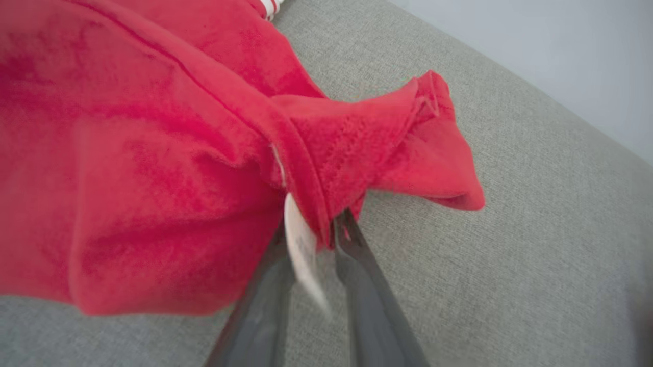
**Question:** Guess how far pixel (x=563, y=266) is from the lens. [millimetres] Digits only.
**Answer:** 140

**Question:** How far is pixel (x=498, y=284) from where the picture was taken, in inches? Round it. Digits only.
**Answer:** 5

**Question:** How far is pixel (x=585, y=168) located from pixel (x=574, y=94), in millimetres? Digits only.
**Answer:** 216

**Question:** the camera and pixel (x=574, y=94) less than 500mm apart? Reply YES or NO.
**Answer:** YES

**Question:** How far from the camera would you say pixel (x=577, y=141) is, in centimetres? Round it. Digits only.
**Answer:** 19

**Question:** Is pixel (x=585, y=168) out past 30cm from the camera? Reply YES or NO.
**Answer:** NO

